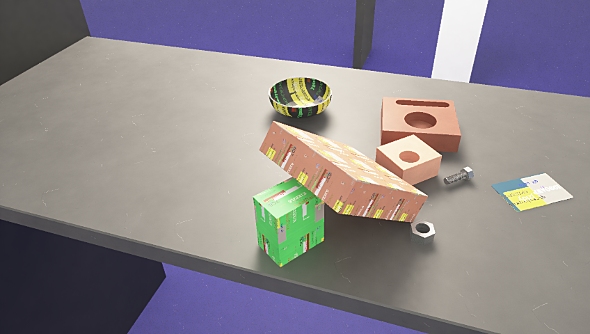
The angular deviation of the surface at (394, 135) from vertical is 0°.
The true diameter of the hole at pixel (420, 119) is 0.048 meters.
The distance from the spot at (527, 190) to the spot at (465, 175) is 0.079 meters.
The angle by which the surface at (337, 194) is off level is 54°.
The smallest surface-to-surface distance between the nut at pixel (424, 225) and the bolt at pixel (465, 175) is 0.090 meters.
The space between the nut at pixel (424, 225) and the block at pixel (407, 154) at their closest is 0.070 meters.
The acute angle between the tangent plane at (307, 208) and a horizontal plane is 90°.
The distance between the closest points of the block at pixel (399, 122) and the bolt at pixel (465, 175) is 0.050 meters.
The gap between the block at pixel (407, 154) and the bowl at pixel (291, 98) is 0.137 meters.
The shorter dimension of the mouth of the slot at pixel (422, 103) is 0.016 meters.
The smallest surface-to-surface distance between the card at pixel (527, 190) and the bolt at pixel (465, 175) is 0.025 meters.
